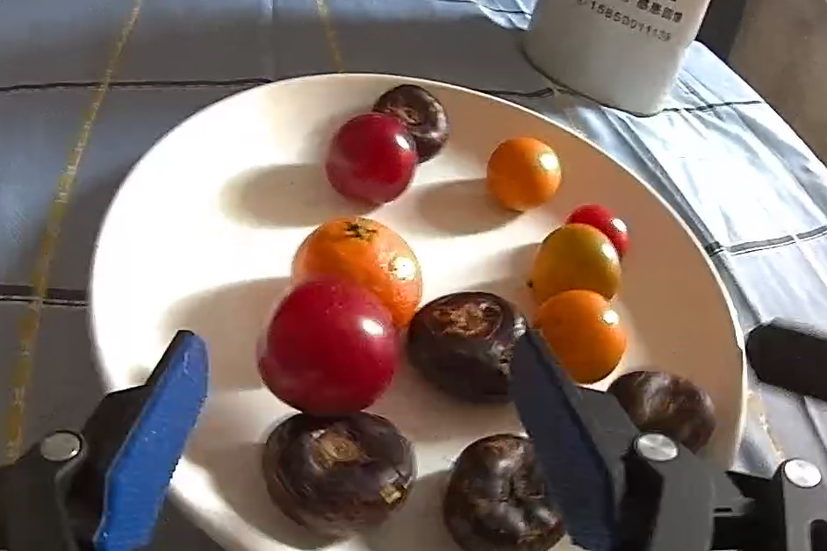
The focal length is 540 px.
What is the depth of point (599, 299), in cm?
17.8
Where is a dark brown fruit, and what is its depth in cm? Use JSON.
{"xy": [665, 409], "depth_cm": 15.5}
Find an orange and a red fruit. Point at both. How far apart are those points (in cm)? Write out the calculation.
Orange: pixel (360, 256), depth: about 17.3 cm
Red fruit: pixel (329, 345), depth: about 13.4 cm
Difference in the image plane: about 2.1 cm
Depth difference = 17.3 - 13.4 = 3.9 cm
Straight-line distance = sqrt(difference in the image plane^2 + depth difference^2) = sqrt(2.1^2 + 3.9^2) = 4.4 cm
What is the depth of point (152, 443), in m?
0.081
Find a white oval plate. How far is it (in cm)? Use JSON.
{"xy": [207, 189], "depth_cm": 22.5}
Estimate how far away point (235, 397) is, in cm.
16.6
